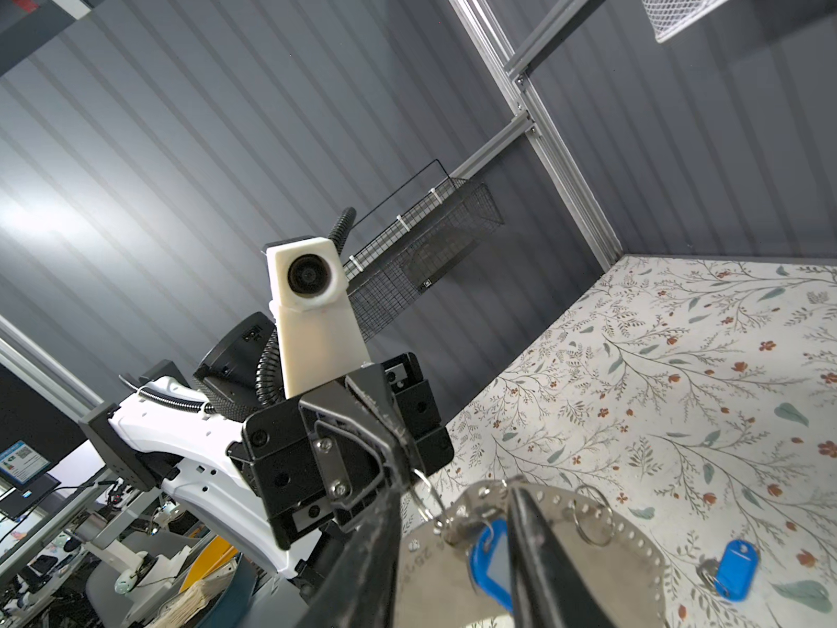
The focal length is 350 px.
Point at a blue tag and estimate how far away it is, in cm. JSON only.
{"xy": [739, 561], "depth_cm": 30.2}
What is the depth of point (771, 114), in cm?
44.2
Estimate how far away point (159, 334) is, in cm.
66.7
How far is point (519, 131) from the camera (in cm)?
78.4
